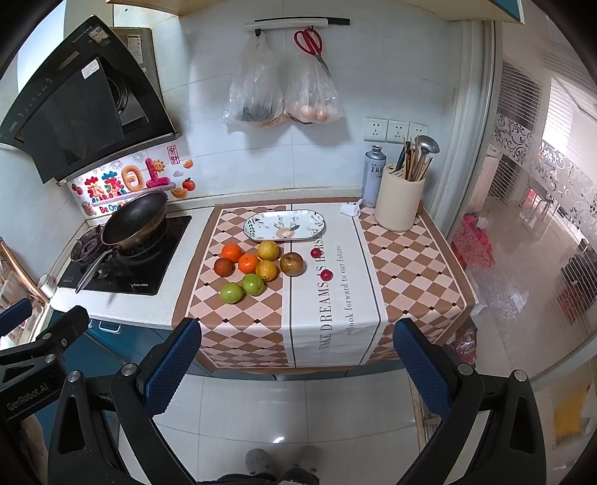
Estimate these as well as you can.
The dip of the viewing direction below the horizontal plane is 43 degrees.
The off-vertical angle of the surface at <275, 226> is 89 degrees.
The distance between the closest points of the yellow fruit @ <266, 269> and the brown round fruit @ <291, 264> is 0.011 m.
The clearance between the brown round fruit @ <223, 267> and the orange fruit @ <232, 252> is 0.016 m.
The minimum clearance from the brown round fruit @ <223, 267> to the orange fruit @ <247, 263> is 0.024 m.
